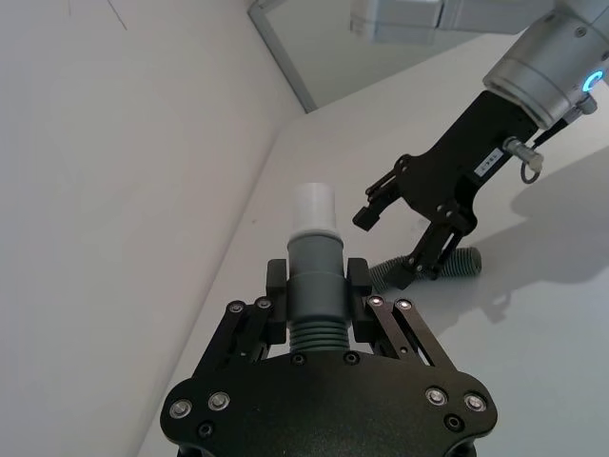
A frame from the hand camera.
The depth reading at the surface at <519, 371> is 10.3 inches.
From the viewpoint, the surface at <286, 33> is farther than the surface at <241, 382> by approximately 28.9 inches.
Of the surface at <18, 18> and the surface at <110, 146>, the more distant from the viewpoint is the surface at <110, 146>.
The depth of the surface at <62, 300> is 13.5 inches.
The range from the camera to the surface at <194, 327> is 17.8 inches.
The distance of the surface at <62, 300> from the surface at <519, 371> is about 15.2 inches.
